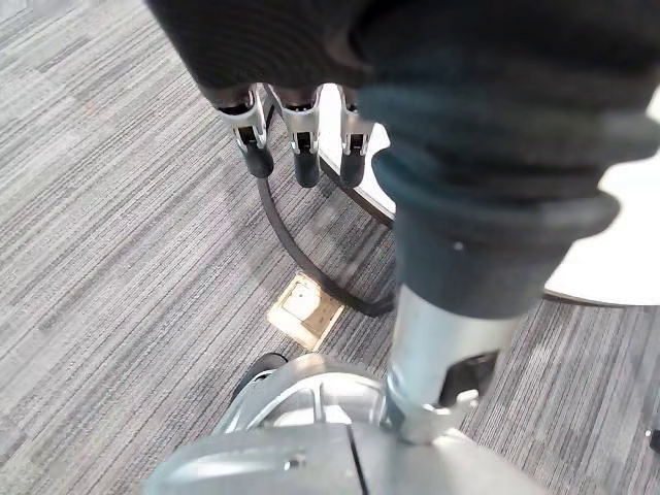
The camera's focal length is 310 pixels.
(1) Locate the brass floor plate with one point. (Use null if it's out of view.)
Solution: [304, 306]
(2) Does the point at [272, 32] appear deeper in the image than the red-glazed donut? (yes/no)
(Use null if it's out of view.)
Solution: null
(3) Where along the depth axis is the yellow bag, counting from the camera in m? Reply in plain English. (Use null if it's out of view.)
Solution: null
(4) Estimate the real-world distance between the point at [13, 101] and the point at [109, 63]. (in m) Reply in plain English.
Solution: ~0.195 m
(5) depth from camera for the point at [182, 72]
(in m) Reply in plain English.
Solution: Somewhere near 0.674 m.
